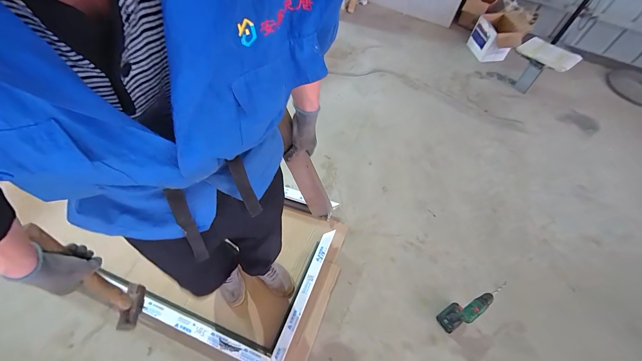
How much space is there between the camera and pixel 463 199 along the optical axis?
159.1 centimetres

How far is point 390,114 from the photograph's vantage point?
203.0cm

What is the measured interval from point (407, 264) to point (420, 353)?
1.185ft

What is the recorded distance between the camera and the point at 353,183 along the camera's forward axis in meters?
1.637

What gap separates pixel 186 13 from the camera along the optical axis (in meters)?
0.184

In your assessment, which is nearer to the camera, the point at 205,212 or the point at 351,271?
the point at 205,212

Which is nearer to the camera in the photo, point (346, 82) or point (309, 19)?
point (309, 19)

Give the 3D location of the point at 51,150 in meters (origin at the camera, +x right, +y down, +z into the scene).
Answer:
(-0.206, -0.023, 0.213)

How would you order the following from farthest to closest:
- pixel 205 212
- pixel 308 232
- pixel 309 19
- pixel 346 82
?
pixel 346 82 > pixel 308 232 > pixel 205 212 > pixel 309 19

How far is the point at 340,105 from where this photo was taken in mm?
2029

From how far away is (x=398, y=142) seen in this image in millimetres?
1862

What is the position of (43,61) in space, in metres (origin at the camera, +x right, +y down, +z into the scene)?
(-0.158, -0.068, 0.159)

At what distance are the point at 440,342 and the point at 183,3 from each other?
140.1 cm

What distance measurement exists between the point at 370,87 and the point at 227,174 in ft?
6.206

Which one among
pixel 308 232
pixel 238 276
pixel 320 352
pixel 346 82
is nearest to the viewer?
pixel 320 352

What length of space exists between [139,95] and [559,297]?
6.165ft

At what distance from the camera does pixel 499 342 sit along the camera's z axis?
1.143 meters

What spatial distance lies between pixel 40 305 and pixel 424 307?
1.600 meters

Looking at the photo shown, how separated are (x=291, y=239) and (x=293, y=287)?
9.58 inches

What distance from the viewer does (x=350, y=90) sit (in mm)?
2097

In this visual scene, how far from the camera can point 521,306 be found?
3.762 ft

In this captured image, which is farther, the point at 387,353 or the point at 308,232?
the point at 308,232

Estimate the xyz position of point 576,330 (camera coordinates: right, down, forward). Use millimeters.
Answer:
(1218, 716, 1337)
